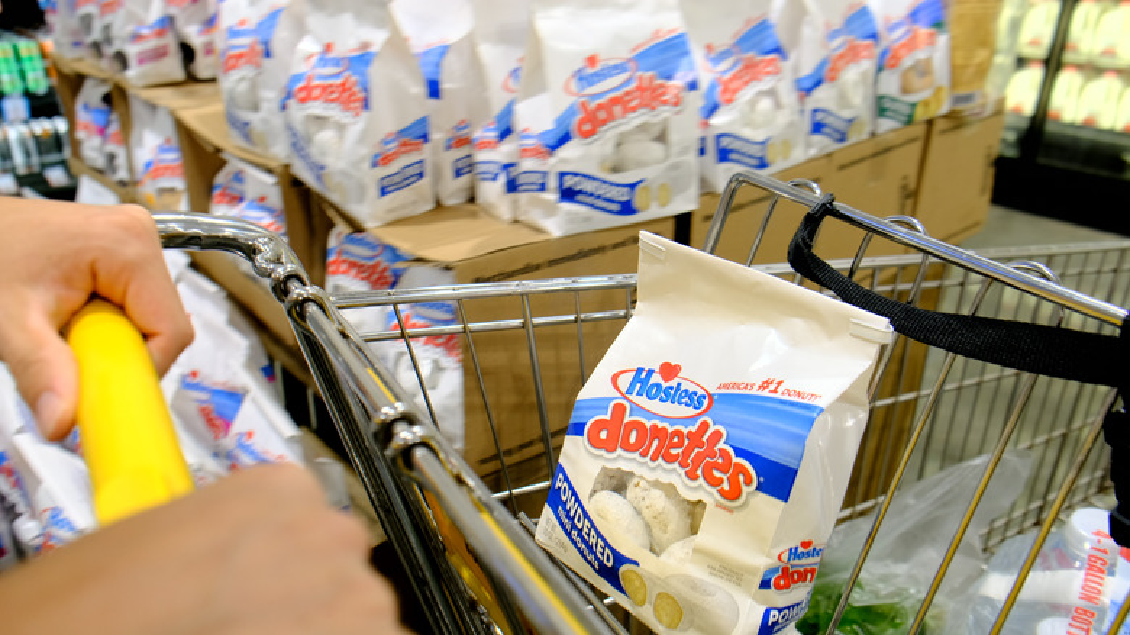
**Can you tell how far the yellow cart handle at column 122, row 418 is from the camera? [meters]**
0.595m.

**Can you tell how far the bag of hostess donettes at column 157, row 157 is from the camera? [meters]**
1.681m.

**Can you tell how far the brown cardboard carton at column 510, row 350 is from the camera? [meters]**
1.102m.

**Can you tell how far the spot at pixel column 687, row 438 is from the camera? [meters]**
0.812m.

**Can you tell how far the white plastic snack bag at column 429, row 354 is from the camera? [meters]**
1.126m.

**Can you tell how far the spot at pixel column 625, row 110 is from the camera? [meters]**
1.100m.

